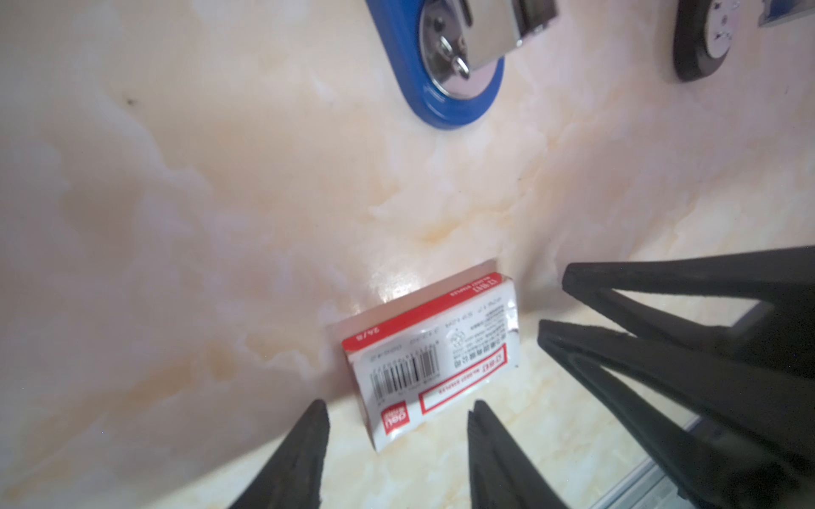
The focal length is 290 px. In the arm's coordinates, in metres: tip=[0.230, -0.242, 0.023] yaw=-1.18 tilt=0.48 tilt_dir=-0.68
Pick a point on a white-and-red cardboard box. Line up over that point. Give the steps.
White-and-red cardboard box: at (434, 352)
Where the gripper would land: (386, 404)
Error right in the picture ≈ 0.019 m
Error up in the picture ≈ 0.015 m
Picture right, in the arm's axes = (cos(yaw), sin(yaw)) = (cos(-1.18), sin(-1.18)) = (0.381, -0.925)
Picture up, in the arm's axes = (-sin(yaw), cos(yaw)) = (0.925, 0.381)
Move = error right * picture right + error up * picture up = 0.019 * (0.381, -0.925) + 0.015 * (0.925, 0.381) = (0.021, -0.012) m
Goal = tip + move = (0.230, -0.242) + (0.021, -0.012) = (0.251, -0.254) m
Distance to move = sqrt(0.021^2 + (-0.012)^2) = 0.024 m
Lined up to begin with (within 0.02 m)? 0.024 >= 0.02, so no
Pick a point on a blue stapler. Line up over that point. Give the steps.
Blue stapler: at (448, 41)
Where the gripper would land: (386, 404)
Error right in the picture ≈ 0.019 m
Error up in the picture ≈ 0.107 m
Picture right, in the arm's axes = (cos(yaw), sin(yaw)) = (cos(-1.18), sin(-1.18)) = (0.381, -0.925)
Picture up, in the arm's axes = (-sin(yaw), cos(yaw)) = (0.925, 0.381)
Move = error right * picture right + error up * picture up = 0.019 * (0.381, -0.925) + 0.107 * (0.925, 0.381) = (0.106, 0.023) m
Goal = tip + move = (0.230, -0.242) + (0.106, 0.023) = (0.336, -0.219) m
Distance to move = sqrt(0.106^2 + 0.023^2) = 0.108 m
Lined up to begin with (within 0.02 m)? 0.108 >= 0.02, so no
